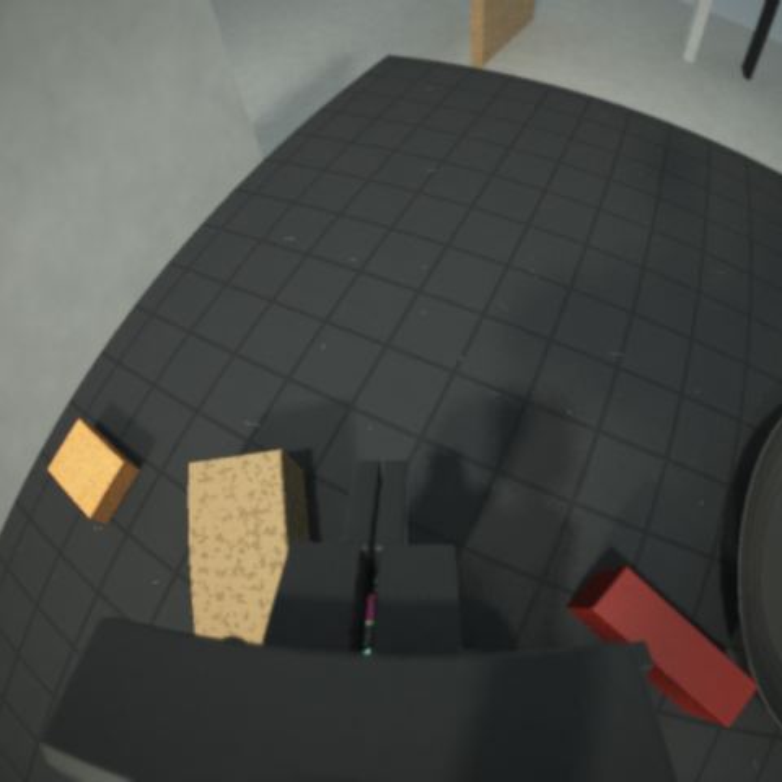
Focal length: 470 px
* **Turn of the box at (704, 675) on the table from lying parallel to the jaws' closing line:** 46°
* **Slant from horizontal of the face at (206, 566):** 0°
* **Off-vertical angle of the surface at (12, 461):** 0°
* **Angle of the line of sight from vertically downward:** 26°
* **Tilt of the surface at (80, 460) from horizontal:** 0°
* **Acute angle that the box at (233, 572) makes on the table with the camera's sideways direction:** 83°
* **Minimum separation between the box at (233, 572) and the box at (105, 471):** 0.055 m
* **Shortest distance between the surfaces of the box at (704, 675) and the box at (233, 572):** 0.111 m
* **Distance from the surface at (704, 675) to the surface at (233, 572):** 0.192 m
